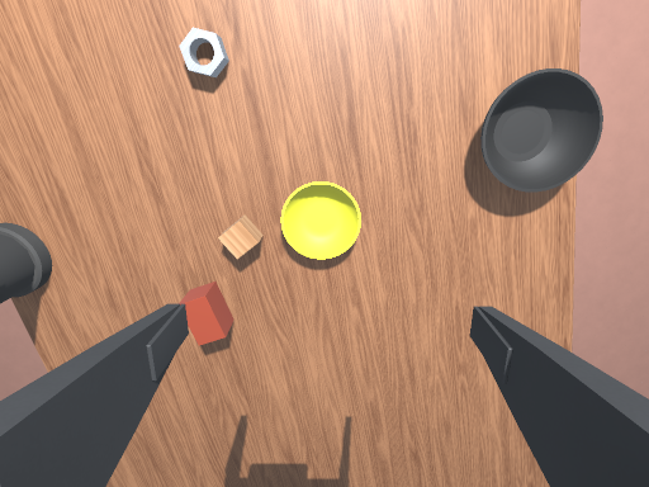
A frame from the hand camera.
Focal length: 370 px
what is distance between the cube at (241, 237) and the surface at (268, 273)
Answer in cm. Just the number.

6.8

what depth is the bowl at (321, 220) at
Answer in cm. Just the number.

42.9

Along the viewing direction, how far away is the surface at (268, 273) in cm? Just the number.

45.4

